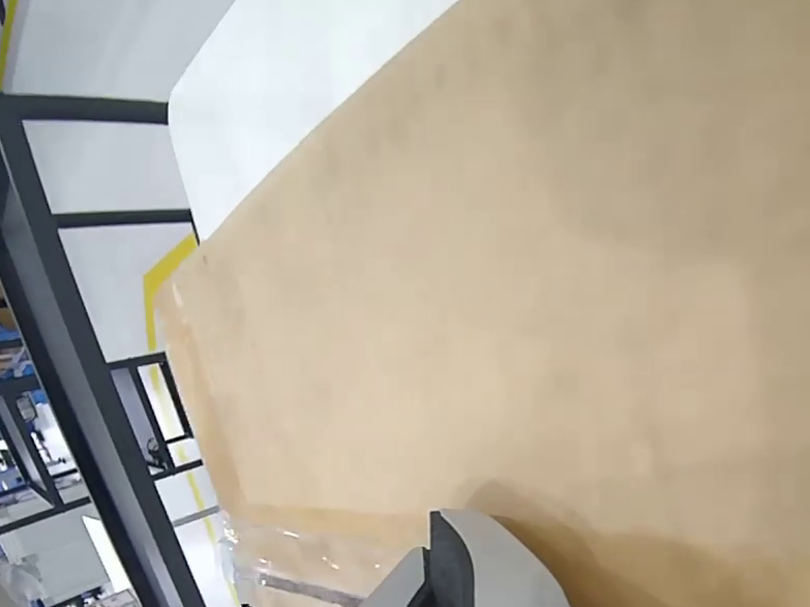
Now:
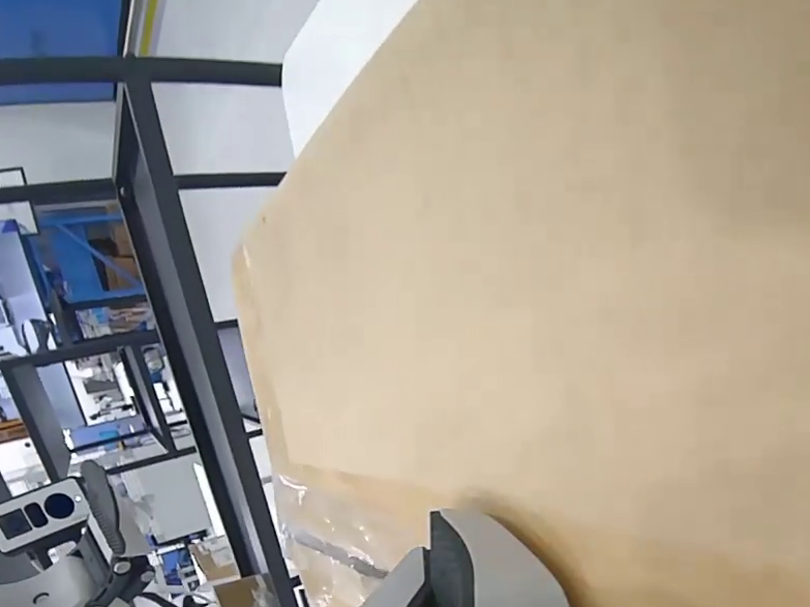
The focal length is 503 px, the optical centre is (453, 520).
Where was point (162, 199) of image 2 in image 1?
[41, 239]
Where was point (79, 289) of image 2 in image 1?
out of view
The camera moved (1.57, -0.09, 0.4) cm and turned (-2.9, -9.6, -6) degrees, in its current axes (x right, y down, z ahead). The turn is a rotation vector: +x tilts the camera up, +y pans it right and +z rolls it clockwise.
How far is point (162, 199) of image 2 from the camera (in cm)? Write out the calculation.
Same point in image 1: (41, 239)
Lens distortion: too large to triangulate
Depth by eye ≈ 53.8 cm
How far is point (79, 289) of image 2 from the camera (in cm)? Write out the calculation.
Same point in image 1: out of view, so can't triangulate
Depth by eye ≈ 292.3 cm
